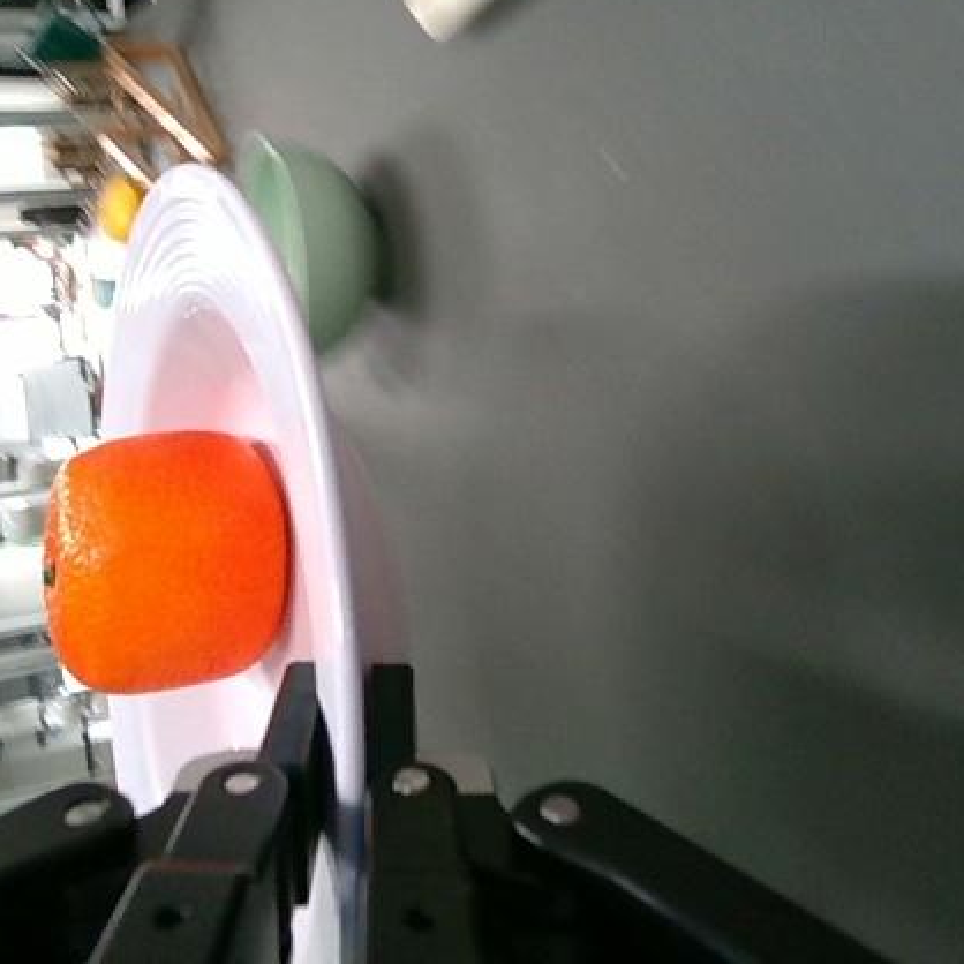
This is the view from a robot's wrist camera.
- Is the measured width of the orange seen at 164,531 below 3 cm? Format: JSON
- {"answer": false}
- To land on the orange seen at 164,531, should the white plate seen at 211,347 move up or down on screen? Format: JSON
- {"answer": "down"}
